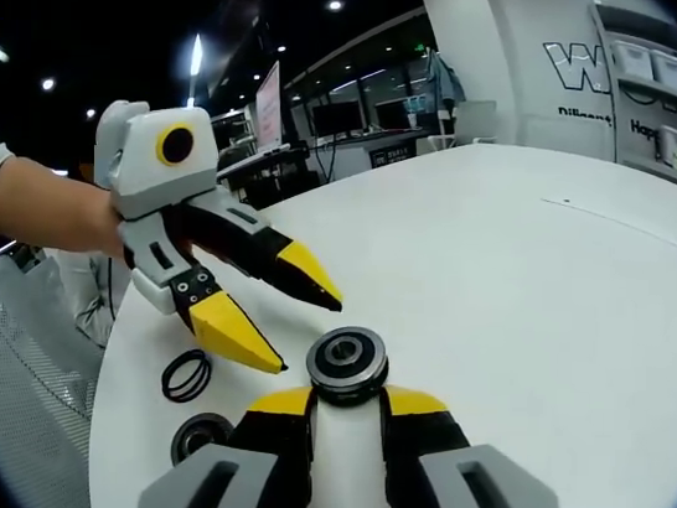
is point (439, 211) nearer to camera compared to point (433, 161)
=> Yes
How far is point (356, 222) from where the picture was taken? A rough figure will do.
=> 34 cm
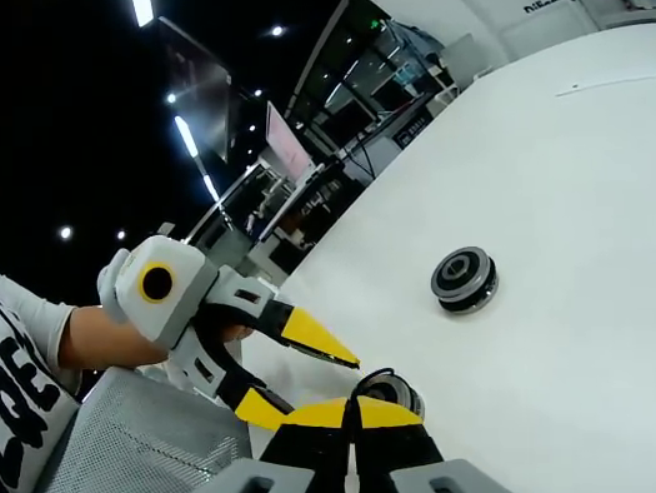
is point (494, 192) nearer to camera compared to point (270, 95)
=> Yes
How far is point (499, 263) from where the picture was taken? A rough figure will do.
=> 14 cm
